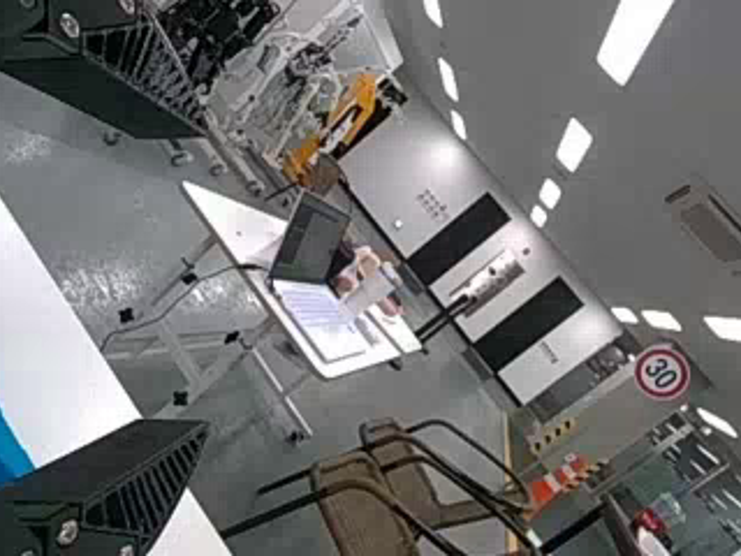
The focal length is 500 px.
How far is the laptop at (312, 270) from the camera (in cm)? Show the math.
Physical size ≈ 39.6 cm
Endpoints: (301, 196), (327, 363)
Apparent size = √((327 − 301)² + (363 − 196)²) = 169 px
Distance from the camera = focal length × physical size ÷ apparent size = 500 × 39.6 ÷ 169 = 117.2 cm
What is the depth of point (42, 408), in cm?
39.9
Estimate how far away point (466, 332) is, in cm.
944.7
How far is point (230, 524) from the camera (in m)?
1.579
